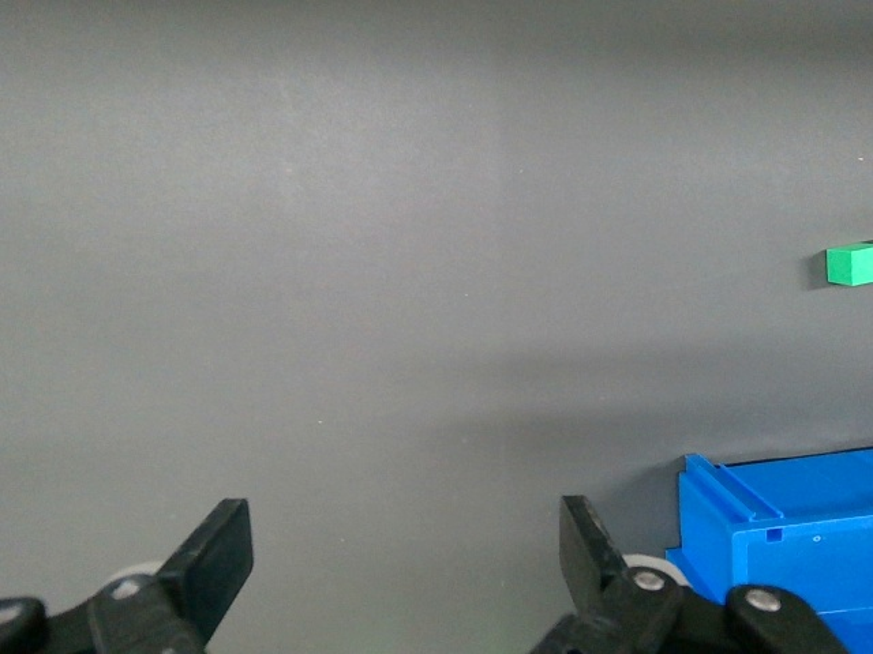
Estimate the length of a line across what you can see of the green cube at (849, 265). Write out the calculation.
True size ≈ 4.0 cm
Edge pixels: (849, 245), (849, 286)
Size in pixels = 286 - 245 = 41 px
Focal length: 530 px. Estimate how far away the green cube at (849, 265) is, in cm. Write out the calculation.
Depth = focal length * true size / size in pixels = 530 * 4.0 / 41 = 51.7 cm
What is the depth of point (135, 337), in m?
0.56
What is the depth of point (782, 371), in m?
0.57
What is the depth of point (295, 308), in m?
0.55
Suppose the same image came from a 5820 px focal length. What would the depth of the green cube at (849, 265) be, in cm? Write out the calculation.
Depth = focal length * true size / size in pixels = 5820 * 4.0 / 41 = 567.8 cm
